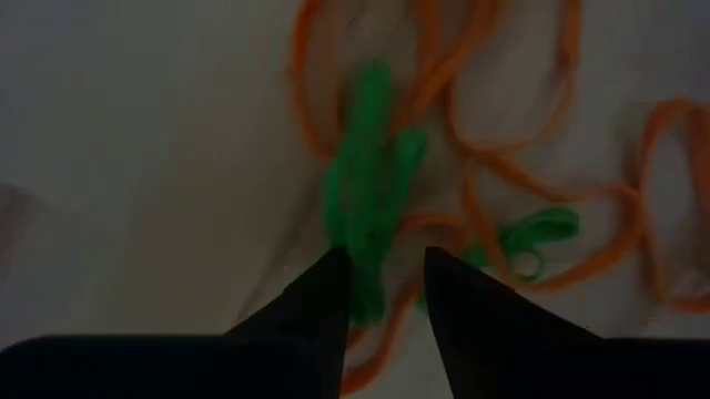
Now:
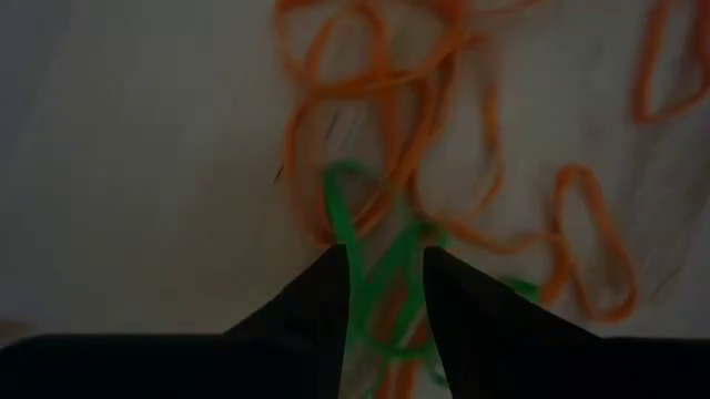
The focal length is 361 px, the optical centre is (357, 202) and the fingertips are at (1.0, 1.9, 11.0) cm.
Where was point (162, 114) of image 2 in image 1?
out of view
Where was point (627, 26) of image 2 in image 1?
out of view
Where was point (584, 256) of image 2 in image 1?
[667, 218]
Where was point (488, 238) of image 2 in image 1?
[540, 181]
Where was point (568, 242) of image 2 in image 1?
[648, 199]
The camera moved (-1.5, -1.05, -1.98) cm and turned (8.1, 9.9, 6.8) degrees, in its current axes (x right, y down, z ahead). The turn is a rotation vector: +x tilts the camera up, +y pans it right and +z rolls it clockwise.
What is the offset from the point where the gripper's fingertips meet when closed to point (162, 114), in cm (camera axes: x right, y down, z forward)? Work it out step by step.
Same point in image 1: out of view, so can't triangulate
Depth by eye ≈ 11.1 cm
Right of the camera = (x - centre x) · depth / focal length = (162 - 357) · 11.1 / 361 = -6.0 cm
Down from the camera = (y - centre y) · depth / focal length = (114 - 202) · 11.1 / 361 = -2.7 cm
Offset = (right, down, depth) - fingertips = (-6.0, -2.7, 11.1) - (1.0, 1.9, 11.0) = (-7.0, -4.6, 0.1) cm
Would closing now pinch that exact spot? no
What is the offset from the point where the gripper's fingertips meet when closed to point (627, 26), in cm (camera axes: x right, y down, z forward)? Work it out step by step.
Same point in image 1: out of view, so can't triangulate
Depth by eye ≈ 16.2 cm
Right of the camera ≈ 12.3 cm
Down from the camera ≈ -8.1 cm
Offset = (right, down, depth) - fingertips = (12.3, -8.1, 16.2) - (1.0, 1.9, 11.0) = (11.3, -10.0, 5.2) cm
Would closing now pinch that exact spot? no
